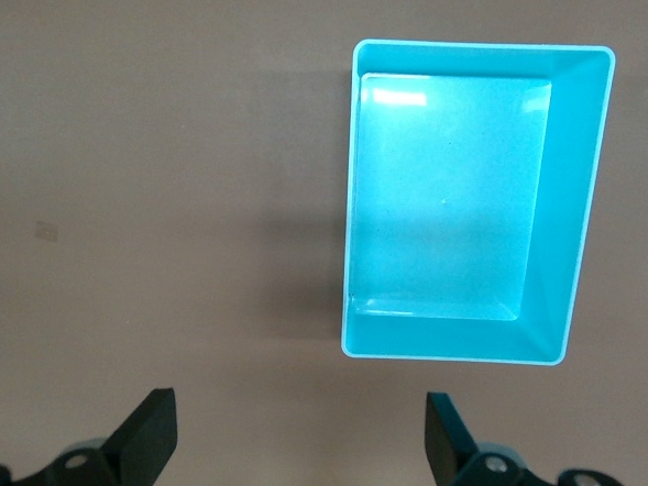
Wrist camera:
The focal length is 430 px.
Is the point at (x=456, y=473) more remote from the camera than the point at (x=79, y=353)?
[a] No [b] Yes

a

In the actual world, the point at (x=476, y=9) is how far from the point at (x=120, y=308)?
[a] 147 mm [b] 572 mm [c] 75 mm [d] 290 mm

b

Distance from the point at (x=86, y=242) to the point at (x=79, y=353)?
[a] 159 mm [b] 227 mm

a

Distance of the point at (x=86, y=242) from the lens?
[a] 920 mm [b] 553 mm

b

